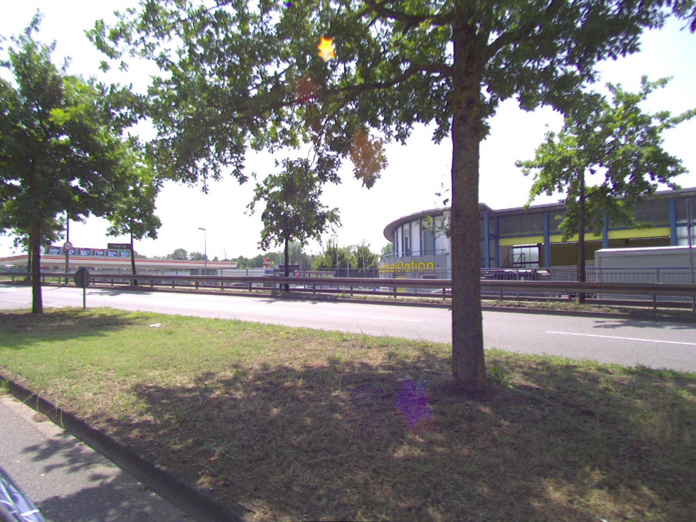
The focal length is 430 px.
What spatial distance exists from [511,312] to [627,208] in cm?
423

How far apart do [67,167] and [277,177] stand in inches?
300

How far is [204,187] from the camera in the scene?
5491 millimetres

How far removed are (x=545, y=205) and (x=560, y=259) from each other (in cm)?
1157

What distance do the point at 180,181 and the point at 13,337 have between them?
631 cm

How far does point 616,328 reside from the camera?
368 inches

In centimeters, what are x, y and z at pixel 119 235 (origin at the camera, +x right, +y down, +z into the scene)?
(-1458, -154, 2731)

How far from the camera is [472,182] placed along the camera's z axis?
14.2ft

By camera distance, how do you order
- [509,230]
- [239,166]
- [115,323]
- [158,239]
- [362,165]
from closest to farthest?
[239,166], [362,165], [115,323], [158,239], [509,230]

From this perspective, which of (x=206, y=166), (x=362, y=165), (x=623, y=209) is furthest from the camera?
(x=623, y=209)

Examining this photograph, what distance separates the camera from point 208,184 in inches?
220

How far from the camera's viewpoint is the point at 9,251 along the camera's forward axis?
3303 centimetres

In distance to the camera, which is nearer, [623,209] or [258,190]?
[623,209]

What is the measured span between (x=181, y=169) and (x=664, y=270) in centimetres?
1560

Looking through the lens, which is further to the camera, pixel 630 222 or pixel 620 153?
pixel 630 222

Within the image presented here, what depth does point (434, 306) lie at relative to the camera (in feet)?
47.3

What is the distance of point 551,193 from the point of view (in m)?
14.1

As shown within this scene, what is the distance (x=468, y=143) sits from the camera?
435 centimetres

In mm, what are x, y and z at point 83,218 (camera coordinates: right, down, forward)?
(-7608, -1184, 12291)

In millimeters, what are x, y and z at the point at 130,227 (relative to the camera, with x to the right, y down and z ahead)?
(-13093, -1957, 25760)

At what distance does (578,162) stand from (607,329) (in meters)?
5.16

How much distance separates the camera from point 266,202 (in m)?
21.0

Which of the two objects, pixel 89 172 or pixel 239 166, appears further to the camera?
pixel 89 172
